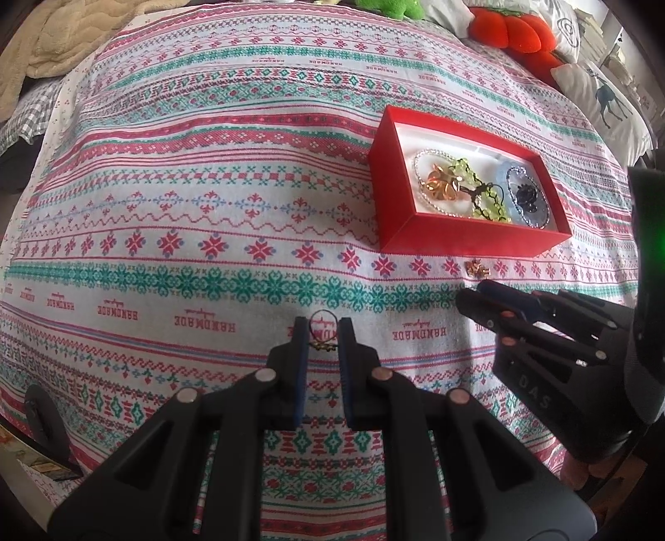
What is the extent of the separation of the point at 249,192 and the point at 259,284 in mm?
64

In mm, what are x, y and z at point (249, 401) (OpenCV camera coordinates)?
(-20, 38, 61)

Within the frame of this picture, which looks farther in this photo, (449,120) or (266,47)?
(266,47)

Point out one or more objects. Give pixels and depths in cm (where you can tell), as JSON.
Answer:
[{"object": "deer-print pillow", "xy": [602, 96]}, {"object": "gold charm", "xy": [322, 333], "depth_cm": 14.2}]

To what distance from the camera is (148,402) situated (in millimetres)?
115

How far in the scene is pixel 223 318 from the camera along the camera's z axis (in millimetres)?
138

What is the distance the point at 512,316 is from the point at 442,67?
35.2 cm

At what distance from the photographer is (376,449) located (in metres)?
0.12

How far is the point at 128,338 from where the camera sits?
127mm

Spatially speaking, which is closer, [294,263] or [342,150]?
[294,263]

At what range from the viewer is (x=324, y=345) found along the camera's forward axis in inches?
5.53

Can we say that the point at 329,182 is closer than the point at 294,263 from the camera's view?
No

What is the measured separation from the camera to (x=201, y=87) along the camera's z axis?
0.19 m

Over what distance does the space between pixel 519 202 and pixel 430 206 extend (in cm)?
9.6

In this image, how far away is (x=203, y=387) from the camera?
0.413 ft

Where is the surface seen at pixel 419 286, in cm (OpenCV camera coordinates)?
(6.7, 1.6, 16.8)

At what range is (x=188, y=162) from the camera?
0.550ft

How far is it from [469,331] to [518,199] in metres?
0.12
